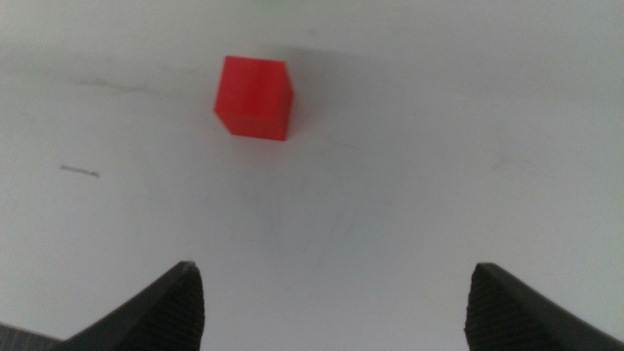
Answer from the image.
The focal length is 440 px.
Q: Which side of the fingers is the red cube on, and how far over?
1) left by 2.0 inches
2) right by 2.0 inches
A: 1) left by 2.0 inches
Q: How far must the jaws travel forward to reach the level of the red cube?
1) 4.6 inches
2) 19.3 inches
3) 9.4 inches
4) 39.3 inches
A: 3) 9.4 inches
